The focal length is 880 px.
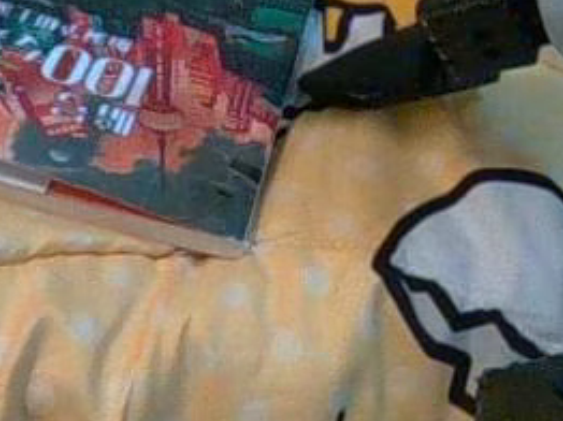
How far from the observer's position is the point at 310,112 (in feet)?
1.165

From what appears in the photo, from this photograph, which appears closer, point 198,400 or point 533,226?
point 198,400

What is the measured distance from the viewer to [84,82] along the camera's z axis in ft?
1.097

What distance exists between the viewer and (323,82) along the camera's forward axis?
13.57 inches

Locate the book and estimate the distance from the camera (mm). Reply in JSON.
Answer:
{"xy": [104, 61], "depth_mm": 345}

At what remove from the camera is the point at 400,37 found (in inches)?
12.87

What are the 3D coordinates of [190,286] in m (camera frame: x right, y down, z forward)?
(-0.031, 0.026, 0.294)

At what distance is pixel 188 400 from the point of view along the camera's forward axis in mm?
279

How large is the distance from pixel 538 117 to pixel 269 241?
123 mm

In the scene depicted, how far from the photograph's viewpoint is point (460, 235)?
1.066 feet

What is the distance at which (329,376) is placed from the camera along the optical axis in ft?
0.959

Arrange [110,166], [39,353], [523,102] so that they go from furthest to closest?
[523,102] → [110,166] → [39,353]

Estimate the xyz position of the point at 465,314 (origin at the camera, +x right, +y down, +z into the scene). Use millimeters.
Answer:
(61, 37, 311)

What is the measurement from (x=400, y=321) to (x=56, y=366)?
0.383ft

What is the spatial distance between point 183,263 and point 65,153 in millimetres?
59

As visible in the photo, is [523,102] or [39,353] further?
[523,102]

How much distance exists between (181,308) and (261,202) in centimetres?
5.5

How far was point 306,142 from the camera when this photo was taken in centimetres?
34.2
